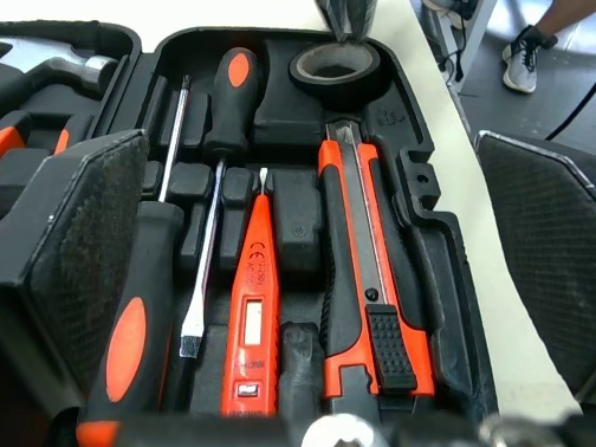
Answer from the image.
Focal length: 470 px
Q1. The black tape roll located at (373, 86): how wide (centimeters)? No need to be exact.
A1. 5 centimeters

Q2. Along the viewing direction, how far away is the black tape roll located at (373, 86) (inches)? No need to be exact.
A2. 10 inches

